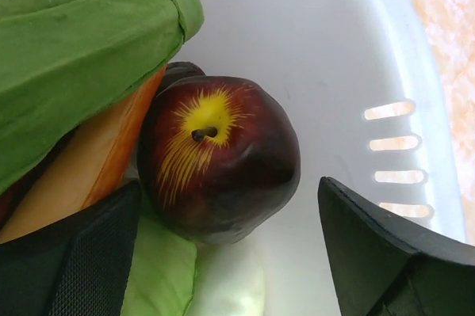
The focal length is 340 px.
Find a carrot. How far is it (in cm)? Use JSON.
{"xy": [82, 177], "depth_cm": 11.5}
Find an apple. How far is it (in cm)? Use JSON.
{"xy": [220, 154], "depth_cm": 12.7}
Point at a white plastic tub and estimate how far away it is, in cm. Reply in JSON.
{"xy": [313, 30], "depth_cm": 28.1}
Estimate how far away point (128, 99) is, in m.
0.128
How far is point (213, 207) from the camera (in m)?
0.129
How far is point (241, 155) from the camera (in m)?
0.126
